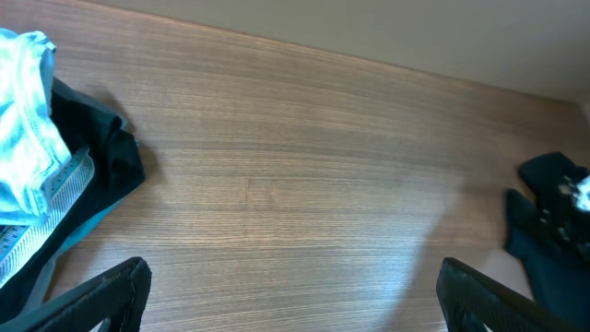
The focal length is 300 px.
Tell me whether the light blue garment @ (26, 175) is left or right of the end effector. left
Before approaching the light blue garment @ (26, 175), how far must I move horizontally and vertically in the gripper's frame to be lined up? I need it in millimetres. 210 left, 36 down
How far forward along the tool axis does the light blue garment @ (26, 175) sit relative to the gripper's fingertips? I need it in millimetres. 134
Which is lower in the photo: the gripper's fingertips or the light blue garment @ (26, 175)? the gripper's fingertips
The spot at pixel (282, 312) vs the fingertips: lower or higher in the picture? lower
